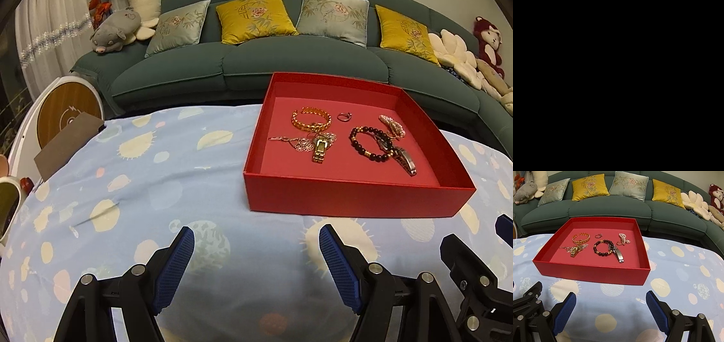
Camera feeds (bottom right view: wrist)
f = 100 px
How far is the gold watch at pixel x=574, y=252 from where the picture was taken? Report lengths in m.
~0.242 m.
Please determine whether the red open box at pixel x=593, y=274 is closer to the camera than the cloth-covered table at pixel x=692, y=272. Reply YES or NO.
YES.
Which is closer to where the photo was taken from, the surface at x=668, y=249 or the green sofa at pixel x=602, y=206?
The surface at x=668, y=249.
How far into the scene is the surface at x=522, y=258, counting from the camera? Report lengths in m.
~0.226 m.
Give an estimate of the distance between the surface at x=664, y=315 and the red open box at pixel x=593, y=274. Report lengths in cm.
~13.7 cm.
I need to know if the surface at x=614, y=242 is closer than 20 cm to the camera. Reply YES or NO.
NO.
